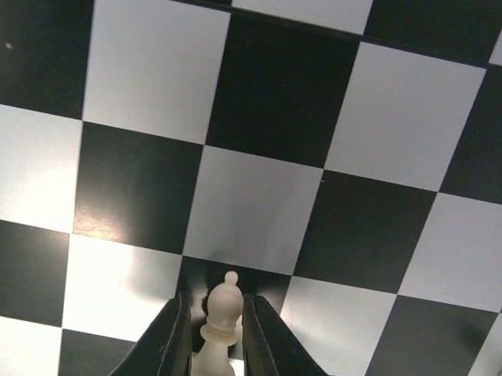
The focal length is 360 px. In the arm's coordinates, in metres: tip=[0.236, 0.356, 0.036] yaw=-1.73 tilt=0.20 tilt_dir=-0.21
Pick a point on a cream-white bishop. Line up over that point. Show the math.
Cream-white bishop: at (222, 327)
Going straight down, the gripper lands at: (216, 304)
Gap right in the picture ≈ 0.001 m
Gap up in the picture ≈ -0.007 m
Picture right, in the arm's axes = (cos(yaw), sin(yaw)) = (cos(-1.73), sin(-1.73)) = (-0.159, -0.987)
Picture up, in the arm's axes = (-sin(yaw), cos(yaw)) = (0.987, -0.159)
Move = gap right × picture right + gap up × picture up = 0.001 × (-0.159, -0.987) + (-0.007) × (0.987, -0.159) = (-0.007, 0.000) m
Goal = tip + move = (0.236, 0.356) + (-0.007, 0.000) = (0.229, 0.356) m
Length of the move = √((-0.007)² + 0.000²) = 0.007 m
Lined up to begin with (within 0.02 m)? 0.007 < 0.02, so yes
